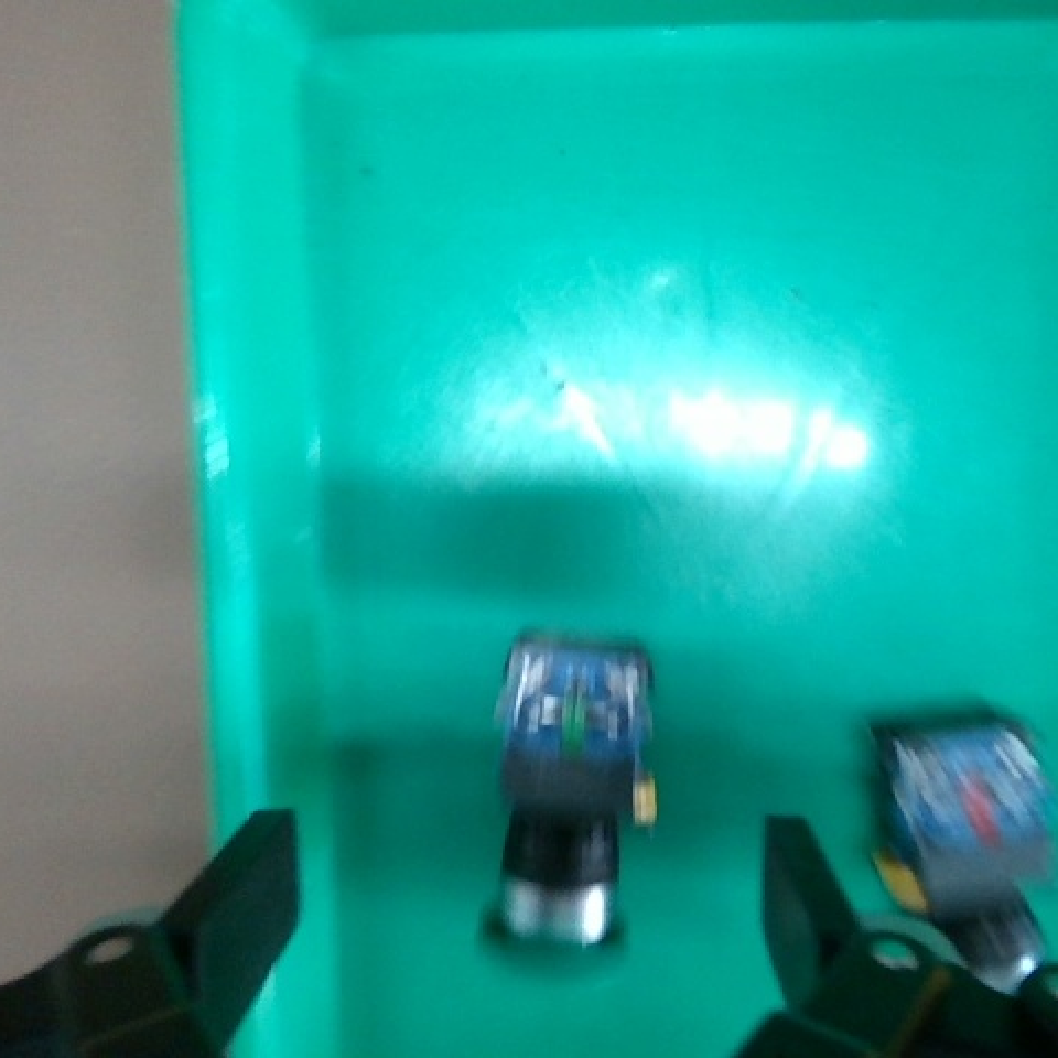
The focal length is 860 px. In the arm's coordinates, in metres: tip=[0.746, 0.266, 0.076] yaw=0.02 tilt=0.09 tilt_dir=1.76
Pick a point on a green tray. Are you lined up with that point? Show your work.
Green tray: at (796, 342)
Where the gripper would land: (549, 779)
Error right in the picture ≈ 0.065 m
Error up in the picture ≈ 0.108 m
Picture right, in the arm's axes = (cos(yaw), sin(yaw)) = (cos(0.02), sin(0.02)) = (1.000, 0.020)
Picture up, in the arm's axes = (-sin(yaw), cos(yaw)) = (-0.020, 1.000)
Move = error right · picture right + error up · picture up = 0.065 · (1.000, 0.020) + 0.108 · (-0.020, 1.000) = (0.063, 0.109) m
Goal = tip + move = (0.746, 0.266) + (0.063, 0.109) = (0.809, 0.375) m
Length of the move = √(0.063² + 0.109²) = 0.126 m
Lined up (within 0.02 m)? 0.126 ≥ 0.02, so no
